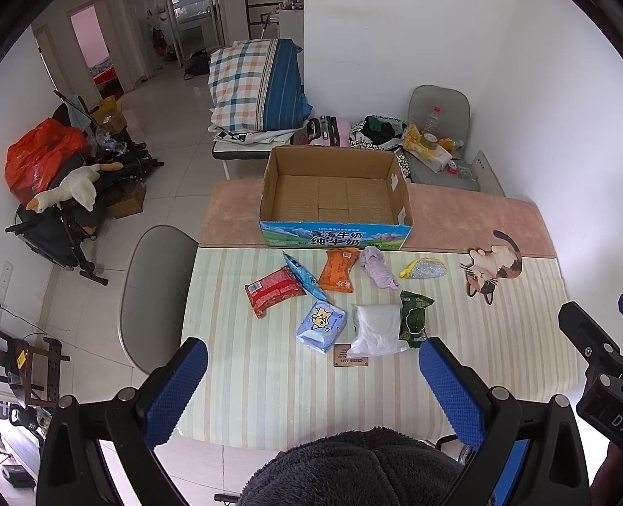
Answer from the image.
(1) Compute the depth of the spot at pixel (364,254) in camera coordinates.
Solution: Around 58.4 cm.
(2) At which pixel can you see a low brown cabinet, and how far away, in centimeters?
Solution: Not in frame.
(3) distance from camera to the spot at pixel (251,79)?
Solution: Around 105.7 cm.
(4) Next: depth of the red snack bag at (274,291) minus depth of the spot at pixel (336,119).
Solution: Around -73.2 cm.
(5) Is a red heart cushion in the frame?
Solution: No.
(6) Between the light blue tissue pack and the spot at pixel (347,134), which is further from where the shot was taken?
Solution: The spot at pixel (347,134).
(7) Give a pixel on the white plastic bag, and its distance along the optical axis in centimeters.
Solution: (376,329), 47.6 cm
